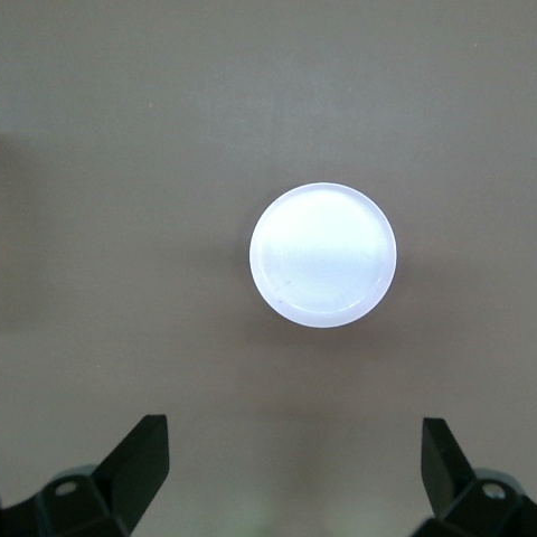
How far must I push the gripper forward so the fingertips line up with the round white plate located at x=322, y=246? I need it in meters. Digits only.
0.401
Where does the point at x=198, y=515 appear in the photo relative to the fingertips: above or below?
below
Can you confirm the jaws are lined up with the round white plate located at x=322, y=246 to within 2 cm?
no
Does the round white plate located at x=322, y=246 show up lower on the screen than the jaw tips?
no
